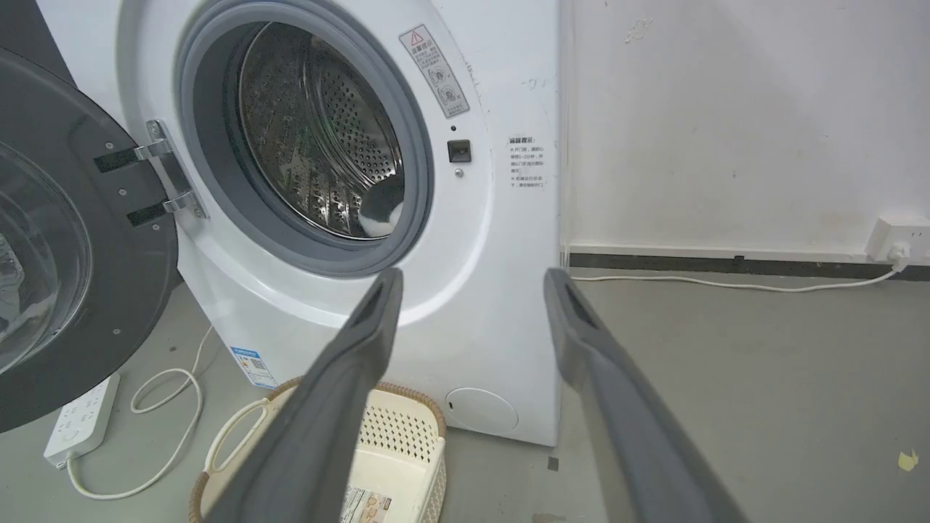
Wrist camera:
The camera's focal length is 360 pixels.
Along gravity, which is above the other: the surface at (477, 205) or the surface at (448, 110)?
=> the surface at (448, 110)
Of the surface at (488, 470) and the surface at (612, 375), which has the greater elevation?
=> the surface at (612, 375)
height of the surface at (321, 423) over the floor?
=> 530mm
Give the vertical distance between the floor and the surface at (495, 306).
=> 308mm
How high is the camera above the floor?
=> 584mm
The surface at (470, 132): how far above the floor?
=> 503mm
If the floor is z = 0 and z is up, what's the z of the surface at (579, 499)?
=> 0mm
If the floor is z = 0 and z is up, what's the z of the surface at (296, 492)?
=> 530mm
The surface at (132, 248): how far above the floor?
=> 412mm
